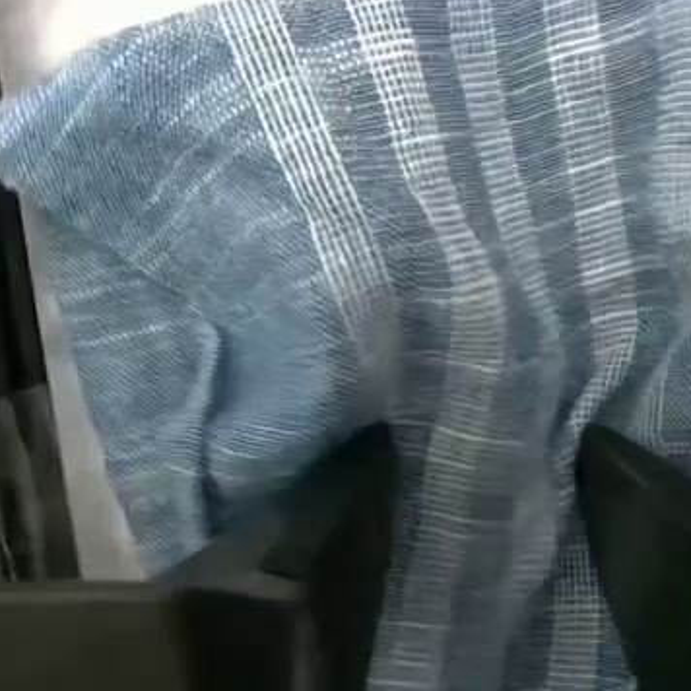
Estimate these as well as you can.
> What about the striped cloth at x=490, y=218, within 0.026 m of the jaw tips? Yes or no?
no
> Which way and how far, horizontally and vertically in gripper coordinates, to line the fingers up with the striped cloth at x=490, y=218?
0.001 m right and 0.040 m up
